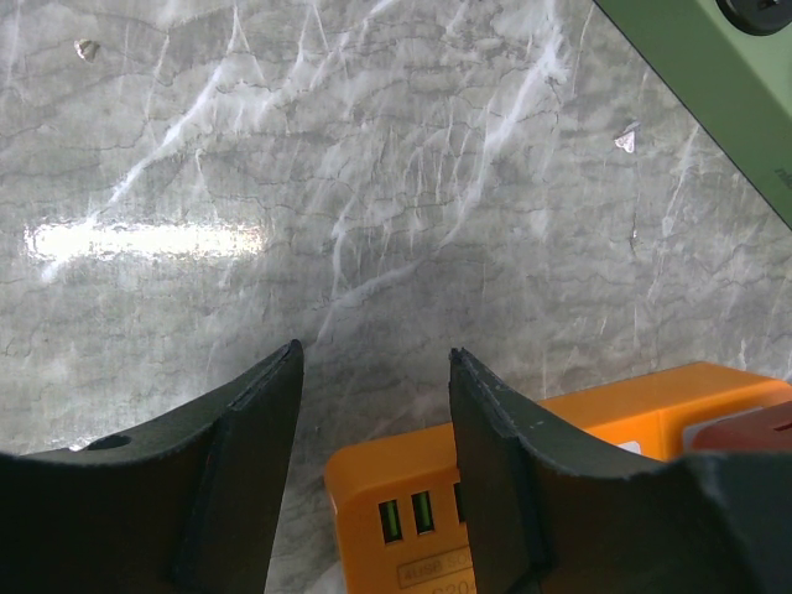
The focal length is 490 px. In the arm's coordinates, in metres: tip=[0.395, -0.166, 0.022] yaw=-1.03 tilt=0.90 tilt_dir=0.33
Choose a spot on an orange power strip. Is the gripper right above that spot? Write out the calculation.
Orange power strip: pixel (391, 485)
Going straight down, the gripper lands at: (368, 353)
Error right in the picture ≈ 0.000 m
Error up in the picture ≈ -0.031 m
Picture right, in the arm's axes = (cos(yaw), sin(yaw)) = (cos(-1.03), sin(-1.03)) = (0.515, -0.857)
Picture up, in the arm's axes = (-sin(yaw), cos(yaw)) = (0.857, 0.515)
Move = error right × picture right + error up × picture up = 0.000 × (0.515, -0.857) + (-0.031) × (0.857, 0.515) = (-0.027, -0.016) m
Goal = tip + move = (0.395, -0.166) + (-0.027, -0.016) = (0.368, -0.182) m
Length of the move = √((-0.027)² + (-0.016)²) = 0.031 m
Lined up (within 0.02 m)? 0.031 ≥ 0.02, so no
